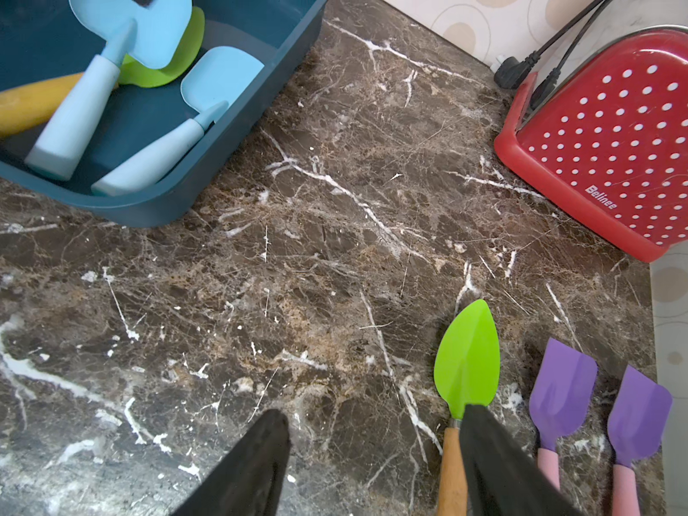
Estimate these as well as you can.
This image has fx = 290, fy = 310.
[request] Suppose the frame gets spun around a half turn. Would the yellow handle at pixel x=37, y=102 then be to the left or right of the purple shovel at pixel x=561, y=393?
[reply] right
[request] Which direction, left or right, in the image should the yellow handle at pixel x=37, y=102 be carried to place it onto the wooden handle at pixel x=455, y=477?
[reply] right
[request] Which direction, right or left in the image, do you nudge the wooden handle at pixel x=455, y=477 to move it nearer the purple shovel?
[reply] right
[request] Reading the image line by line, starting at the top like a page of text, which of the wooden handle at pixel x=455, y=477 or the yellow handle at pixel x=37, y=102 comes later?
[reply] the wooden handle
